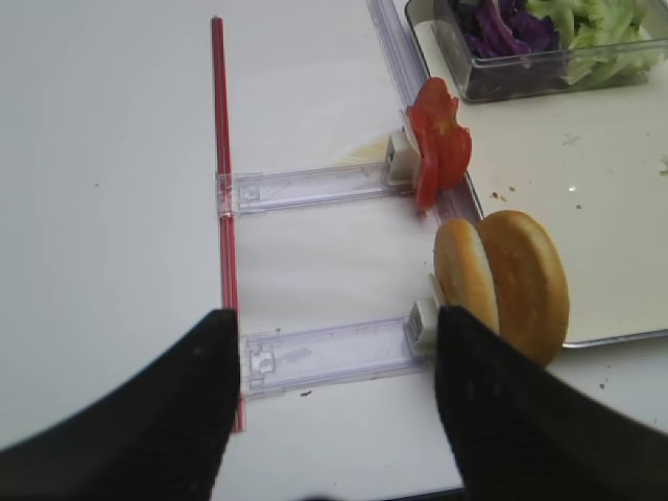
Need the camera-distance difference: pixel (648, 152) minus pixel (180, 350).
~33.2 centimeters
How much distance separates the camera from pixel (624, 38)?
~47.5 centimeters
I need the actual distance from pixel (349, 346) to pixel (648, 152), not the on-screen one.
~30.0 centimeters
